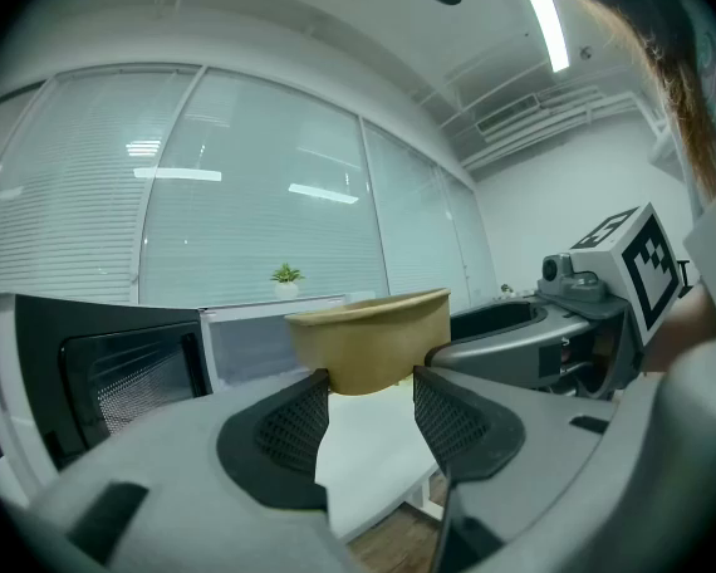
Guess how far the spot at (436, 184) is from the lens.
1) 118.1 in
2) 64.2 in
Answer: 2
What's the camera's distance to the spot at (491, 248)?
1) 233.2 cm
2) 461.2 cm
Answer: 1
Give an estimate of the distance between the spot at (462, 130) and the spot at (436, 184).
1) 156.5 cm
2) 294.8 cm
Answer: 1
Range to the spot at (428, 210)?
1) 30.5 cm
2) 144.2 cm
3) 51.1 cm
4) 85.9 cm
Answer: 2
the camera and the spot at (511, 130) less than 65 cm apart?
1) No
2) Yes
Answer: 1
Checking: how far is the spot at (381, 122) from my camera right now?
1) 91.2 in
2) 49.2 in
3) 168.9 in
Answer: 2
